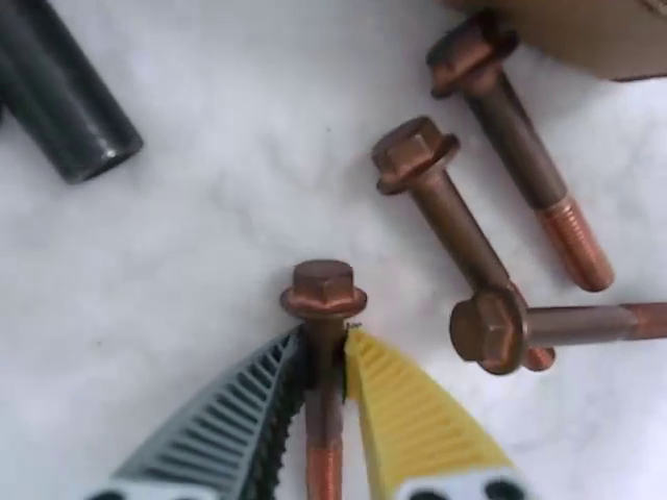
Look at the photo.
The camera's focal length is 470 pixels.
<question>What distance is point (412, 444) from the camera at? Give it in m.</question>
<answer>Approx. 0.087 metres.</answer>
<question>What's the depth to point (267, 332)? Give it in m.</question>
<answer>Approx. 0.121 metres.</answer>
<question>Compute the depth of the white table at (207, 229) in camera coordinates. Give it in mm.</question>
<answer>Approx. 113 millimetres.</answer>
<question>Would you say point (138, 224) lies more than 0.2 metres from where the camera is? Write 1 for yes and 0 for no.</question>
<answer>0</answer>
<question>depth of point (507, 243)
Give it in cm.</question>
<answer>Approx. 12.3 centimetres.</answer>
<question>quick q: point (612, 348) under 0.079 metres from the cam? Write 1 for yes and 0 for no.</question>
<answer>0</answer>
